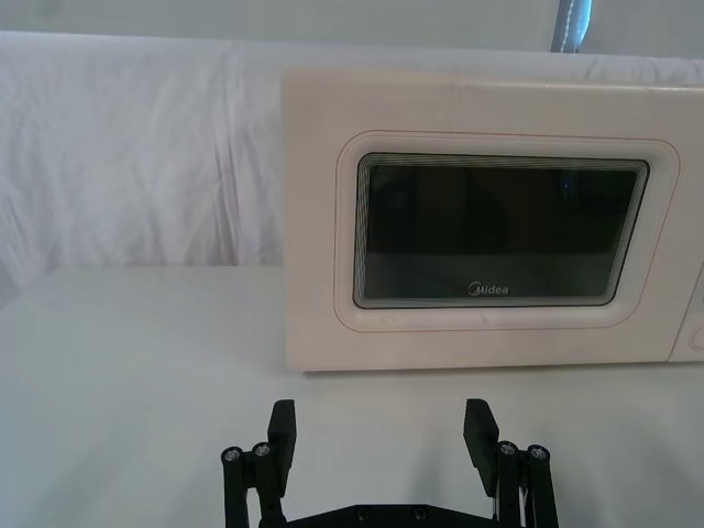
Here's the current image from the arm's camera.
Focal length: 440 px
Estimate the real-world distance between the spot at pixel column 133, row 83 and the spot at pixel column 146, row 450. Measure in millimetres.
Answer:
488 millimetres
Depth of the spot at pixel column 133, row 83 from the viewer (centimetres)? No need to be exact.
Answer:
58 centimetres
